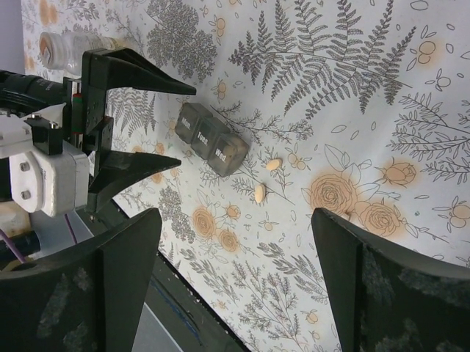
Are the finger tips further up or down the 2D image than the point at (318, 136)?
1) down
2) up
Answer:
1
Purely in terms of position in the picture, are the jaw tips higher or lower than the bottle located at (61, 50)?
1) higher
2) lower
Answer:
2
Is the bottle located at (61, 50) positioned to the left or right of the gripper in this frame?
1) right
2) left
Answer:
2
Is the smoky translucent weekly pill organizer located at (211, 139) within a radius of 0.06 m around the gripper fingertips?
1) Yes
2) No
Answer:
2
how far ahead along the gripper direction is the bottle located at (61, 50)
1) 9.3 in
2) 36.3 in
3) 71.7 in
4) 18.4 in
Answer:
1
